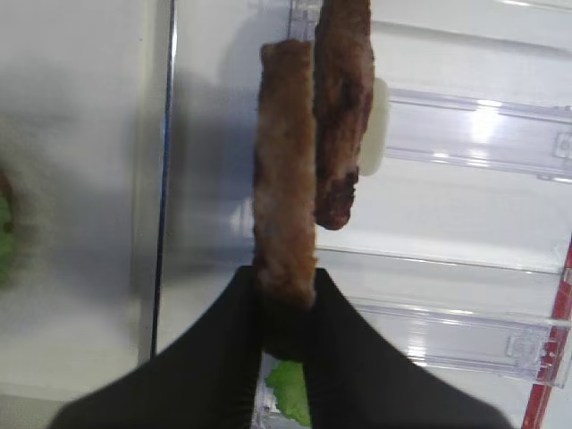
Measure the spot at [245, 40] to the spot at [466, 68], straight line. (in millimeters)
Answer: It comes to 113 millimeters.
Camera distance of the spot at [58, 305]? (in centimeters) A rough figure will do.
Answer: The camera is 24 centimeters from the spot at [58, 305].
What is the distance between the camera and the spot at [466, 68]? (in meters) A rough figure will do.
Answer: It's 0.22 meters away.
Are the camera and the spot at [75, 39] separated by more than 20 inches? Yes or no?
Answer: No.
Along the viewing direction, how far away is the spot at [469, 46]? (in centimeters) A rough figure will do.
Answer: I'd estimate 22 centimeters.
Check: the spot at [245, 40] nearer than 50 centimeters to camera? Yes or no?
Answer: Yes.
